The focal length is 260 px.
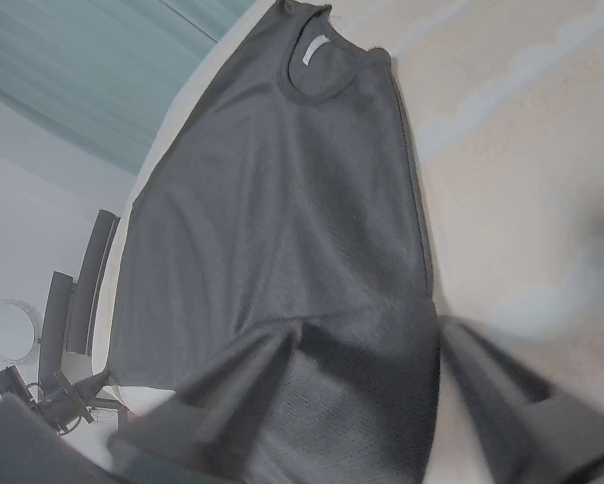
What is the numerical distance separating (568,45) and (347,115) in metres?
0.116

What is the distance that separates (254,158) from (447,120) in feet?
0.574

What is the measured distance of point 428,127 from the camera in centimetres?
9.2

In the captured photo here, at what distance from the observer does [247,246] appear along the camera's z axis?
0.623ft

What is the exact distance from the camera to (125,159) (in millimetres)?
2163

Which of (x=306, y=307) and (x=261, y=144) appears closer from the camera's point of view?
(x=306, y=307)

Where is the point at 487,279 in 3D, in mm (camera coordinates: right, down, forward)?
(55, 14, 65)

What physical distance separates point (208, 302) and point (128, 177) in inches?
106.80

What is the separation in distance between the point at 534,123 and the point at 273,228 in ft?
0.507

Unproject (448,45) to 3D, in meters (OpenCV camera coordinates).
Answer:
(0.072, -0.099, 0.092)

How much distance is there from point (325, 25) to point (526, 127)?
0.689 ft

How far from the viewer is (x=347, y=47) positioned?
0.478 ft

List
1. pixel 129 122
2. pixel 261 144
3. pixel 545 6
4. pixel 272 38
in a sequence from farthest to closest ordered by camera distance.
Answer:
pixel 129 122 → pixel 272 38 → pixel 261 144 → pixel 545 6

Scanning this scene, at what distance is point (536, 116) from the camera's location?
5.8 cm

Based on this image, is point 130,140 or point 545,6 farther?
point 130,140

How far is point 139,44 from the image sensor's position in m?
1.256

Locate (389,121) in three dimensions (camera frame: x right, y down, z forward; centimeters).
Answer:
(3.9, -5.5, 10.4)

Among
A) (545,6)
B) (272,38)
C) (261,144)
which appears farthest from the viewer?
(272,38)

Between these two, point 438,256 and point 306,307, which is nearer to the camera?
point 438,256

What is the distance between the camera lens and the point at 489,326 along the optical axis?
0.202 ft

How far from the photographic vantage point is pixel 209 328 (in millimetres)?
204

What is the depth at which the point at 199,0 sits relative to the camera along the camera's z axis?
1055 mm

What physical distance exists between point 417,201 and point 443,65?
2.91 inches
